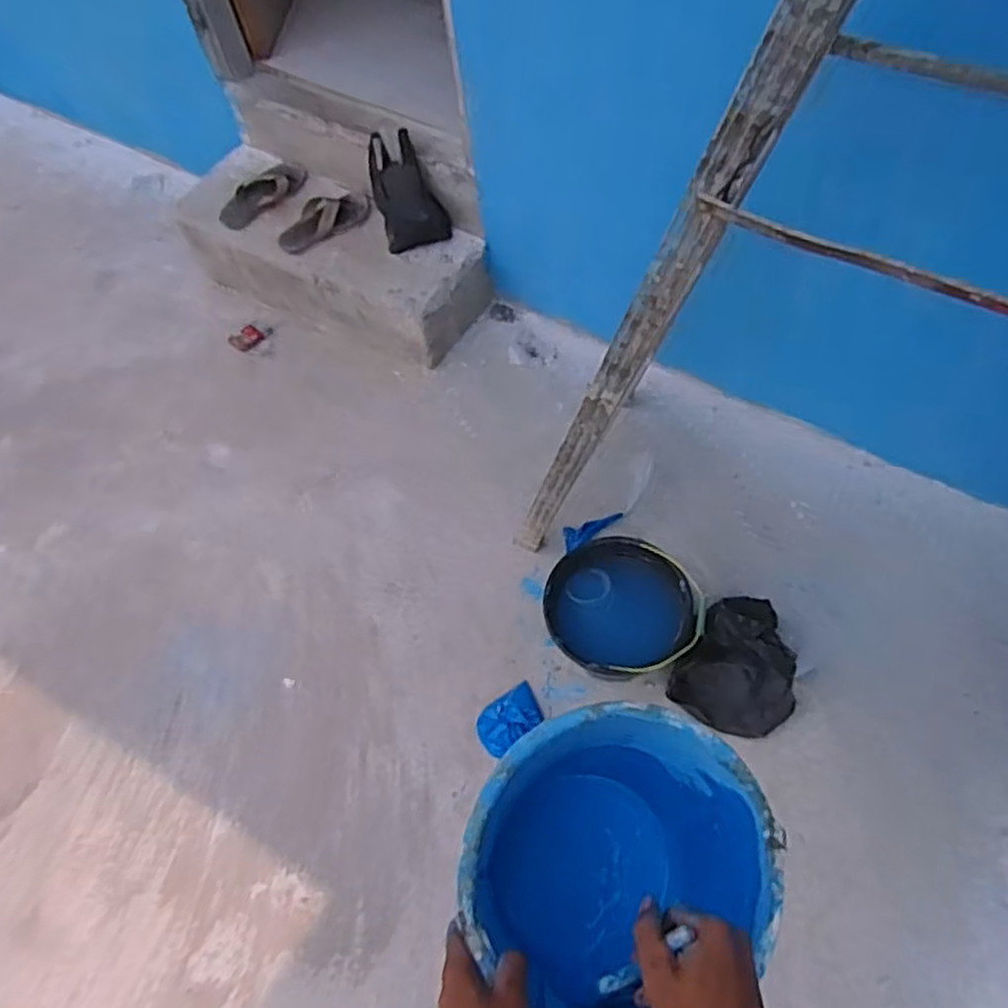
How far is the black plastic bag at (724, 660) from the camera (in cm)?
146.2
